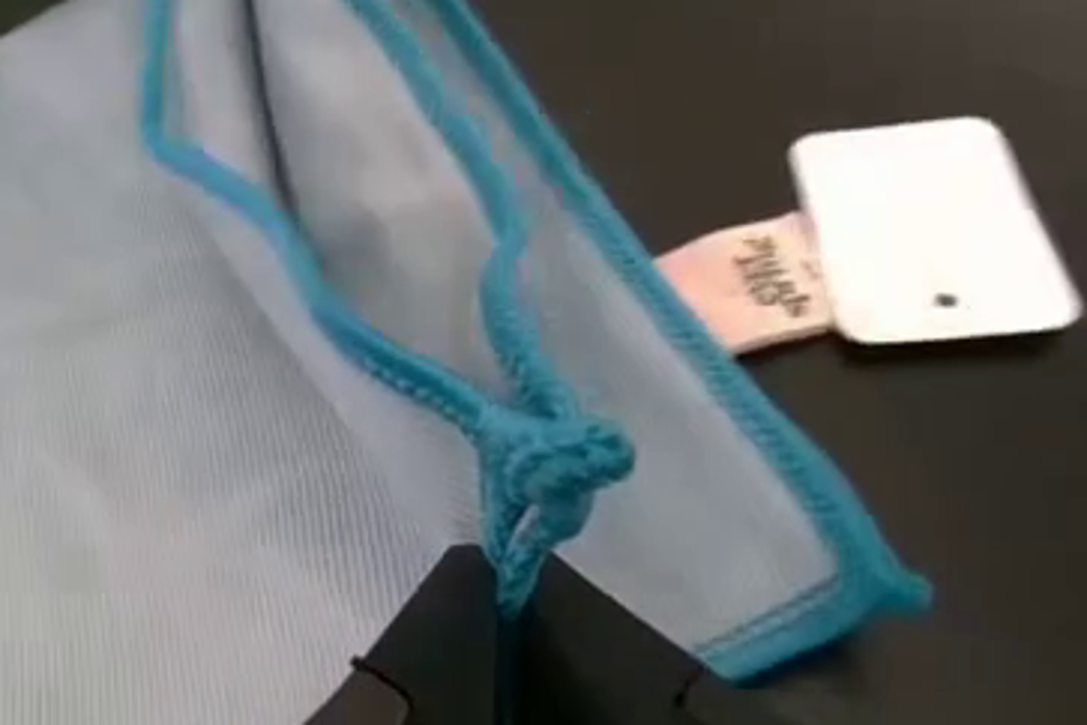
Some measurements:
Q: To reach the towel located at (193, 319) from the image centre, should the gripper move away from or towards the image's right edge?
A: Away from.
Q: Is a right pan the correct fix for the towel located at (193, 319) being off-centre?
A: No.
